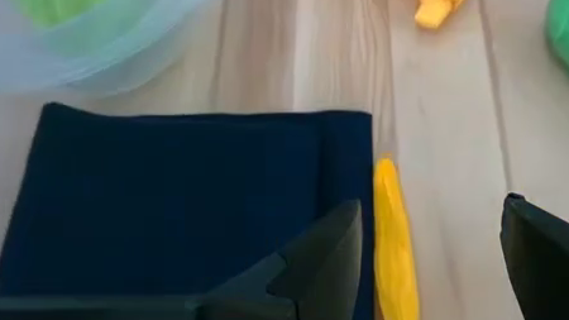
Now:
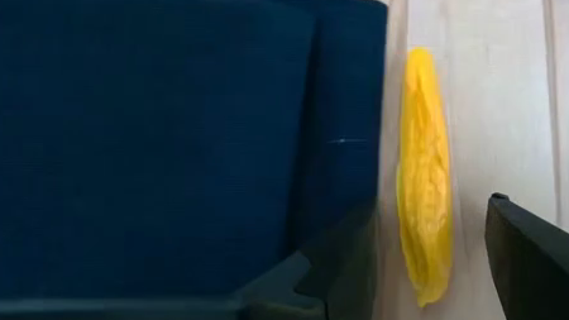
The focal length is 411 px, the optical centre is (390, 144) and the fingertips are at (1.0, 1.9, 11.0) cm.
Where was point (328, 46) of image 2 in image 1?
[331, 150]
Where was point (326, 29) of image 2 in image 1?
[329, 137]
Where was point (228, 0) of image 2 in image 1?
[253, 124]
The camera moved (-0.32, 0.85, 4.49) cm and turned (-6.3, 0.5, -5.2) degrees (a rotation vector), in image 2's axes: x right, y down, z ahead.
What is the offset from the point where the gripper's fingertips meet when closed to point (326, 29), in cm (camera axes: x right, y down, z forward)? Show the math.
Same point in image 1: (329, 137)
Lens distortion: small
Corrected for the turn = (329, 137) rotated by (6.3, -0.5, 5.2) degrees = (328, 86)
Parallax in y = 86 - 29 = 57 px
Pixels from centre = 86 - 144 = -58 px
Depth = (focal length · move down - pixels from centre · move ahead) / parallax = (411 · 0.85 - (-58) · 4.49) / 57 = (349.35 - (-260.42)) / 57 = 609.77 / 57 = 10.7 cm
Right of the camera = (x - centre x) · depth / focal length = (326 - 390) · 10.7 / 411 = -1.7 cm
Down from the camera = (y - centre y) · depth / focal length = (29 - 144) · 10.7 / 411 = -3.0 cm
From the fingertips = (right, down, depth) - fingertips = (-1.7, -3.0, 10.7) - (1.0, 1.9, 11.0) = (-2.7, -4.9, -0.3) cm
Between the fingers? no
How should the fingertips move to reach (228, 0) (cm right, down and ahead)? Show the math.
Same point in image 1: (253, 124)
Lens distortion: small
Corrected for the turn = (253, 124) rotated by (6.3, -0.5, 5.2) degrees = (252, 65)
Parallax in y = 65 - 0 = 65 px
Pixels from centre = 65 - 144 = -79 px
Depth = (focal length · move down - pixels from centre · move ahead) / parallax = (411 · 0.85 - (-79) · 4.49) / 65 = (349.35 - (-354.71)) / 65 = 704.06 / 65 = 10.8 cm
Right of the camera = (x - centre x) · depth / focal length = (228 - 390) · 10.8 / 411 = -4.3 cm
Down from the camera = (y - centre y) · depth / focal length = (0 - 144) · 10.8 / 411 = -3.8 cm
From the fingertips = (right, down, depth) - fingertips = (-4.3, -3.8, 10.8) - (1.0, 1.9, 11.0) = (-5.3, -5.7, -0.2) cm
Between the fingers? no
